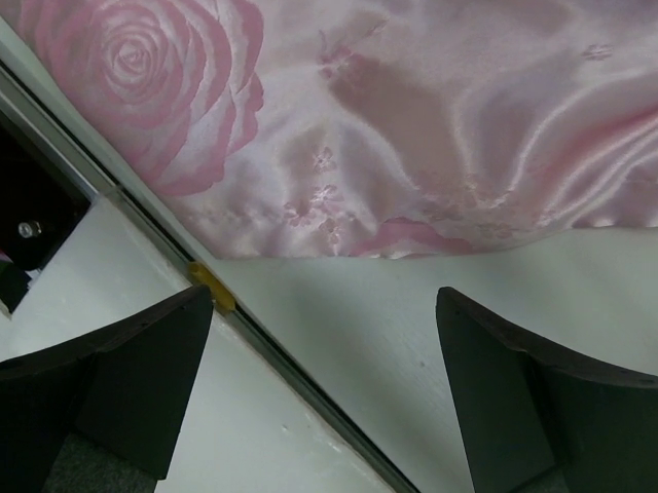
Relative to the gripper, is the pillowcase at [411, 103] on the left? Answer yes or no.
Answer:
No
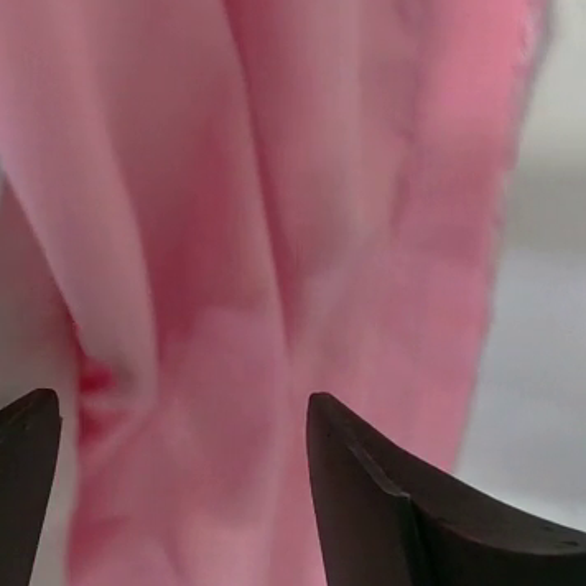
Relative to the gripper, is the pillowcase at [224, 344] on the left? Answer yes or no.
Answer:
No
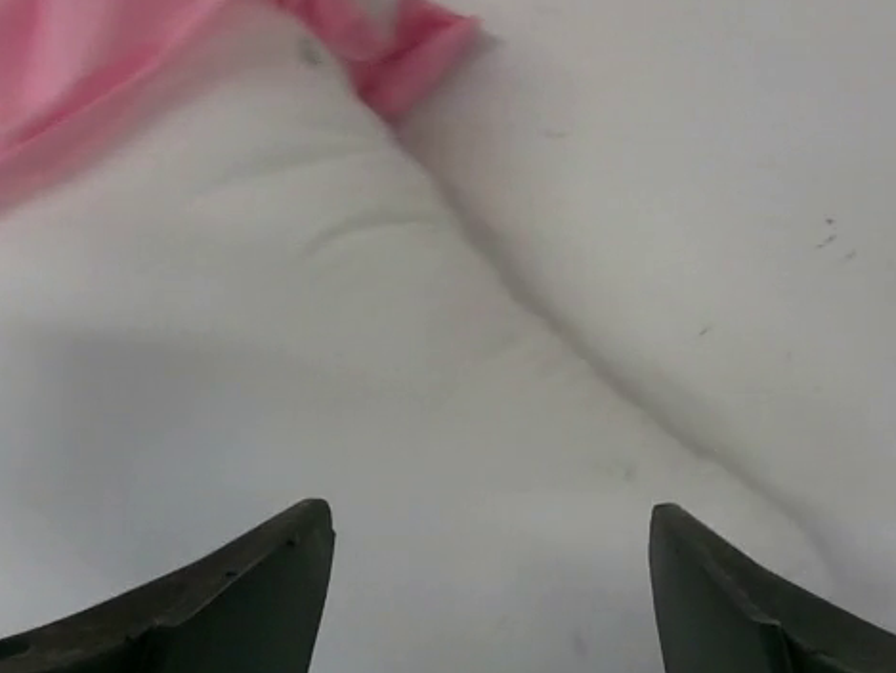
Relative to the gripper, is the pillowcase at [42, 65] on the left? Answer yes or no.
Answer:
Yes
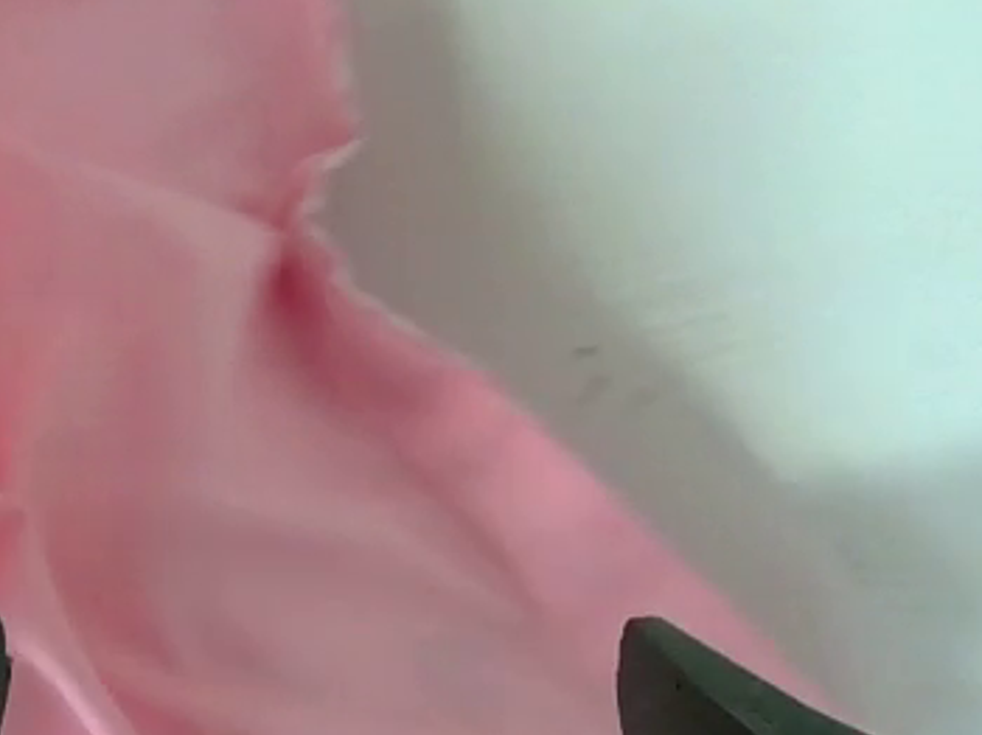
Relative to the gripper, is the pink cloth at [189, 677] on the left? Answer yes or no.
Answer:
Yes
